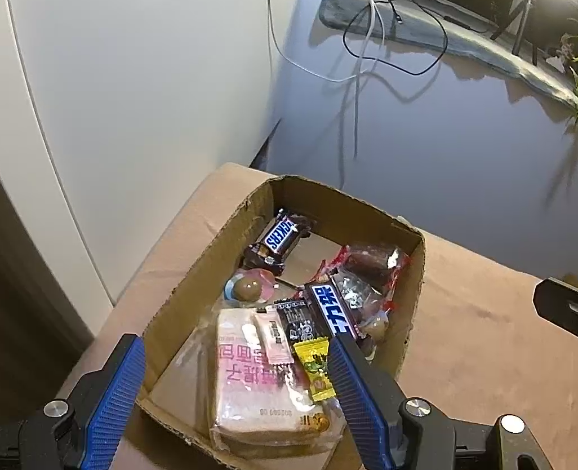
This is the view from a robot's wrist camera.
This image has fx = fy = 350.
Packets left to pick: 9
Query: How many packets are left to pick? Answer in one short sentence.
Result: There are 9 packets left to pick.
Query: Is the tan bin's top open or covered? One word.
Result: Open
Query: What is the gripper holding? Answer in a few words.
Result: Nothing at all
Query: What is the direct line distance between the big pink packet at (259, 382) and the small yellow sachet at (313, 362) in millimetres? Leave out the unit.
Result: 41
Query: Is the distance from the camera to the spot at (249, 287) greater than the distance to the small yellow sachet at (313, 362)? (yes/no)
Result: yes
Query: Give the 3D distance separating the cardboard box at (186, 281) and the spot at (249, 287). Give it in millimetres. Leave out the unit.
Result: 70
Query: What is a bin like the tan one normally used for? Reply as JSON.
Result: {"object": "tan bin", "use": "holding items"}
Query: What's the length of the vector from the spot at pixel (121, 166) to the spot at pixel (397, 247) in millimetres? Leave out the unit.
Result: 258
